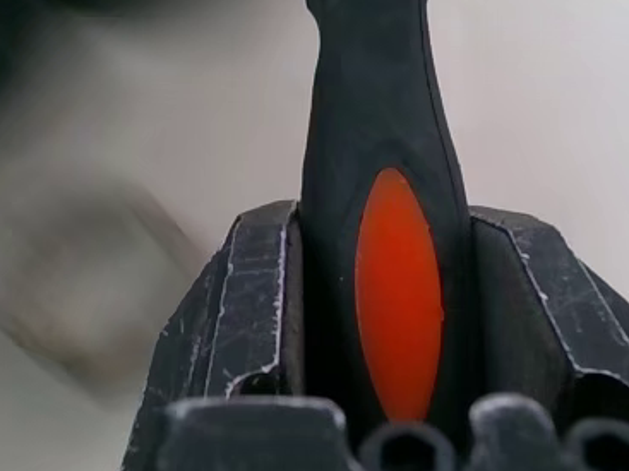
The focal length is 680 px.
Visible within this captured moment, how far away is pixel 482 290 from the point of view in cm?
8.3

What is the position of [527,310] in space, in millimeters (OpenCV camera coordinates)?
(22, 8, 69)

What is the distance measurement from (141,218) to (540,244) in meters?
0.124

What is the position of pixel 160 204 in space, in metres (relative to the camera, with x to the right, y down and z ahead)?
(-0.041, -0.008, 0.181)

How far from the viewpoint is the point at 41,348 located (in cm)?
16.3

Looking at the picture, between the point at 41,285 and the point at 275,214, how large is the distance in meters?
0.099

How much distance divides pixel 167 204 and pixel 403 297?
0.372 ft

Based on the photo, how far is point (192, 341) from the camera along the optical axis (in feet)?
0.216

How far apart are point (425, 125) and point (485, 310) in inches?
0.98

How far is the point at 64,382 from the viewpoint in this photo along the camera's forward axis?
6.48 inches

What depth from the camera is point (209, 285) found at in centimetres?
7.6

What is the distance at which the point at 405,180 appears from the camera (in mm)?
85

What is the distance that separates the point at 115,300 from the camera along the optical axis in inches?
6.64

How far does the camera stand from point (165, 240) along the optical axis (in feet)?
0.582

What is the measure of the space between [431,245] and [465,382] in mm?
17

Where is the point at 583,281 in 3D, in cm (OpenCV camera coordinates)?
(2.8, 0.5, 7.0)

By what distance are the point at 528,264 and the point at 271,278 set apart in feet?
0.091

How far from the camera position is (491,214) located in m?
0.090
